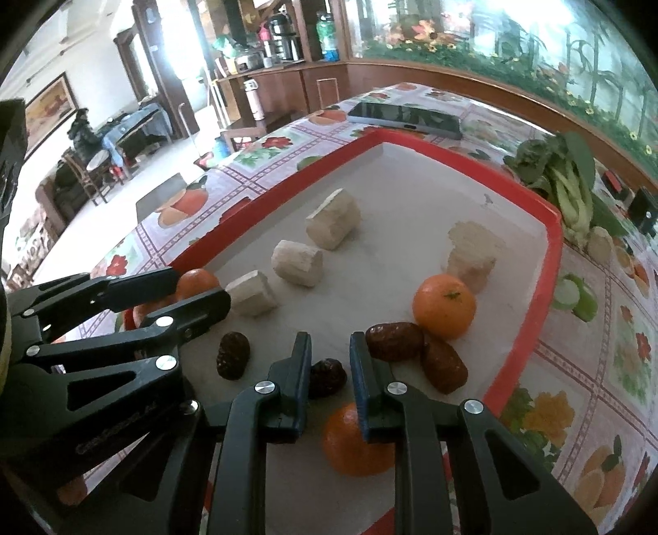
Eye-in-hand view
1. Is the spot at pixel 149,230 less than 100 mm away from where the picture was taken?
No.
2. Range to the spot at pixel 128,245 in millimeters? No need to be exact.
About 218 mm.
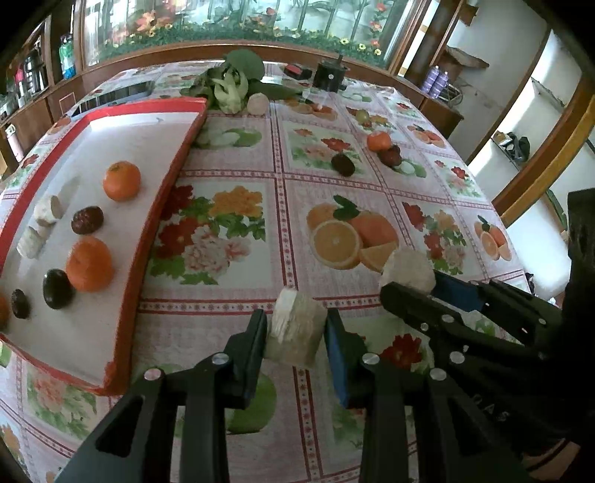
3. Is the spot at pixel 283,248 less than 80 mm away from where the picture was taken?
No.
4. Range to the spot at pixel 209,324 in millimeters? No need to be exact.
About 130 mm.
